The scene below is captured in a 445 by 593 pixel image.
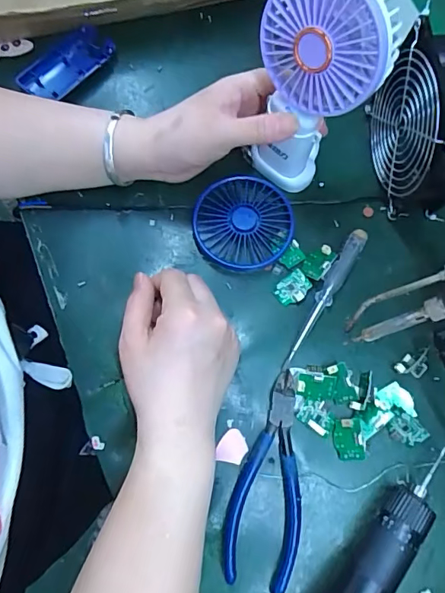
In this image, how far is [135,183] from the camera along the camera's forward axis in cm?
41.4

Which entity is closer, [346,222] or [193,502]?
[193,502]

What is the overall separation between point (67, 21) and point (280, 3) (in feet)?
0.772

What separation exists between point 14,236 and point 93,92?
0.698 feet

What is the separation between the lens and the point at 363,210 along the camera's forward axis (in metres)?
0.425

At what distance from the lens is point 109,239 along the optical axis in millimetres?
412

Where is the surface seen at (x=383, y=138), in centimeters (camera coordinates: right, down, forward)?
(14.0, -13.8, 39.9)

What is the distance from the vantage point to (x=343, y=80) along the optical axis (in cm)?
29.5

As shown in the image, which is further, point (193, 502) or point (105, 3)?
point (105, 3)

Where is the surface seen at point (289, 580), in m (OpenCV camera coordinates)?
(0.049, 0.206, 0.356)

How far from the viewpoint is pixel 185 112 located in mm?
342

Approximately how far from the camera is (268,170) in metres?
0.416

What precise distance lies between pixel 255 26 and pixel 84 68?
0.177 metres

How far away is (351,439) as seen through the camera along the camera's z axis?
0.369 m

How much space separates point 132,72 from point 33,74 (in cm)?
9.2

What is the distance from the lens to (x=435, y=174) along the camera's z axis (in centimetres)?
36.1

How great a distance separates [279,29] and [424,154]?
0.491ft

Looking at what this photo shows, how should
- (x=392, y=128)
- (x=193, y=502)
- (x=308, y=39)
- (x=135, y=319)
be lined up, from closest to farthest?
(x=308, y=39), (x=193, y=502), (x=135, y=319), (x=392, y=128)

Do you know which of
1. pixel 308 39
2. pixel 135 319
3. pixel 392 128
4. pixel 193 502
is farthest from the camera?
pixel 392 128

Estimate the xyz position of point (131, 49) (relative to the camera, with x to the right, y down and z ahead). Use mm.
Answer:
(-88, -242, 446)

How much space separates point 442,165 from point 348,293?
127mm

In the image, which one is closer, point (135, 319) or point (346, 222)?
point (135, 319)

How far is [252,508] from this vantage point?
1.215ft
